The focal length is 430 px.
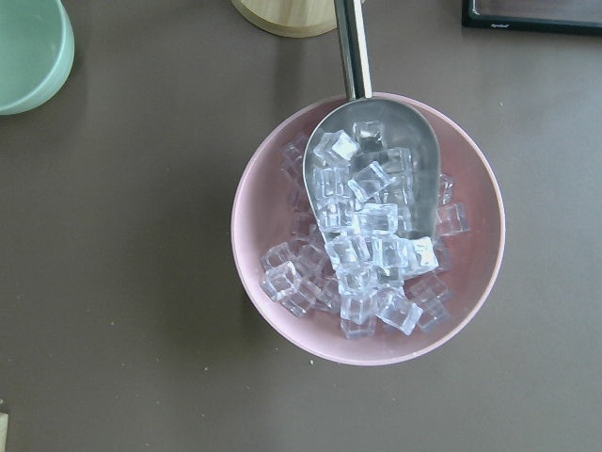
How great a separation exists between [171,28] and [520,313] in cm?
42.7

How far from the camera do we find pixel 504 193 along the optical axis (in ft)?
1.357

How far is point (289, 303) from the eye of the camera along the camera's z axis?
0.350 meters

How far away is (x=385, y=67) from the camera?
41.7 centimetres

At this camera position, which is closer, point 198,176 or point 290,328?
point 290,328

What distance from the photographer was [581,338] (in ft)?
1.338

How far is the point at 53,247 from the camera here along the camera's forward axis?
1.335 ft

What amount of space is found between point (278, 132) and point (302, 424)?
0.266 metres

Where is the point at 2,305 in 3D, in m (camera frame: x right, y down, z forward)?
(-0.280, 0.075, 0.404)

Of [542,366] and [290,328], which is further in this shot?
[542,366]

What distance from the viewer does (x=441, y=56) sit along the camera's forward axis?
16.47 inches

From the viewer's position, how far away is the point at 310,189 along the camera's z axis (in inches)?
12.59

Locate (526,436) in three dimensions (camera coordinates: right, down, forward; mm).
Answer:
(209, 197, 404)

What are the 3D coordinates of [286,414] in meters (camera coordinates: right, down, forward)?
(-0.015, 0.176, 0.402)

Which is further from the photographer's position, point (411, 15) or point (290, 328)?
point (411, 15)

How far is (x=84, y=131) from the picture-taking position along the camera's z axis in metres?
0.412

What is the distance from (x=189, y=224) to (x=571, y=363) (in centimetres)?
38.1

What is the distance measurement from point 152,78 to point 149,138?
5.8 centimetres

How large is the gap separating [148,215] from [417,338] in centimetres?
26.3

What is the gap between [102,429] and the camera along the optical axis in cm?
40.0

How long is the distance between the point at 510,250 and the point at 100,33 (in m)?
0.442
